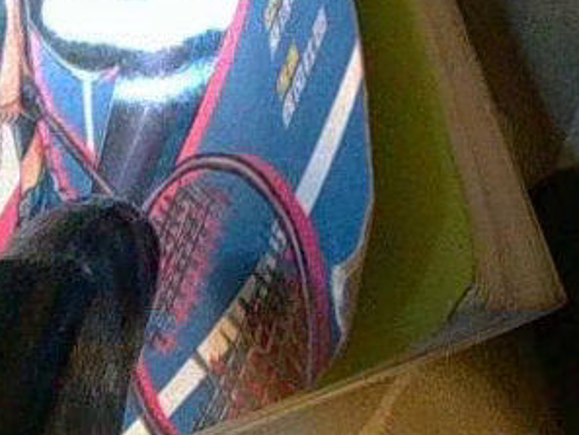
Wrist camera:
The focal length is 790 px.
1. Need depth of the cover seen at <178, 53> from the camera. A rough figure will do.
about 121 mm
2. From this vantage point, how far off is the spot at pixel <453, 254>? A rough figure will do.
about 77 mm
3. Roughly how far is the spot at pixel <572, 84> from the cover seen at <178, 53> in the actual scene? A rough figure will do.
about 60 mm
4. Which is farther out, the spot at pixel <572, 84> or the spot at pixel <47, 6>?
the spot at pixel <47, 6>
